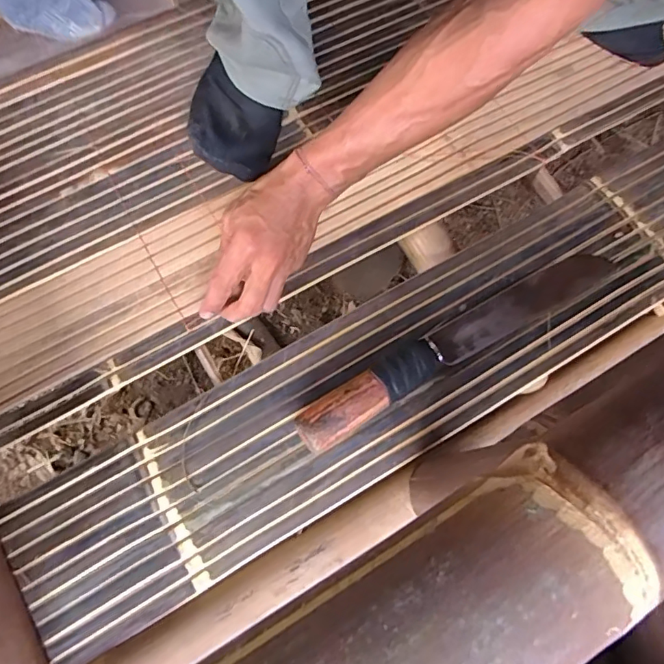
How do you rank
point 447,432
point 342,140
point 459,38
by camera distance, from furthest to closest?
point 447,432
point 342,140
point 459,38

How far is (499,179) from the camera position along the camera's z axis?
529 millimetres

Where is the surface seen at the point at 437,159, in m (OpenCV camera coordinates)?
(0.112, -0.184, 0.541)

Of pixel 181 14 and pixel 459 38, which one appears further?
pixel 181 14

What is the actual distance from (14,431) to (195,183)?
28.7cm

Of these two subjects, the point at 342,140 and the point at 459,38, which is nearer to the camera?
the point at 459,38

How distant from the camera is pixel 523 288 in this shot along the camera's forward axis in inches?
19.14

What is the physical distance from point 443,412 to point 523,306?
0.415 feet

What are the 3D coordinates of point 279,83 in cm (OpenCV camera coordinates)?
(-5.0, -23.8, 48.4)

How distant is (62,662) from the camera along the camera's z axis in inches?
15.76

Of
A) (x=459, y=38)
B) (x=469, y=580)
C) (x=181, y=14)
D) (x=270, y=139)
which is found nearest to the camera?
(x=469, y=580)

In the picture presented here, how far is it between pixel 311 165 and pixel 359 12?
30.4cm

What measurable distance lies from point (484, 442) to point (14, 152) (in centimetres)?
55.2

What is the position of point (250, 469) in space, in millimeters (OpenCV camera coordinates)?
(-71, 120, 439)

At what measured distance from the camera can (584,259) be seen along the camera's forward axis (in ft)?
1.642

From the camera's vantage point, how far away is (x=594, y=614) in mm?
165

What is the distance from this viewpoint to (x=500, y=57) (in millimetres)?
346

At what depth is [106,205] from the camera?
0.509 metres

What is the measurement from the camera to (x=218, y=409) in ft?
1.490

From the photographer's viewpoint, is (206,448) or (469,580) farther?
(206,448)

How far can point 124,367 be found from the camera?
0.462 m

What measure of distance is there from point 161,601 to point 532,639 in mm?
345

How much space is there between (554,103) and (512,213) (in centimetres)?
34.9
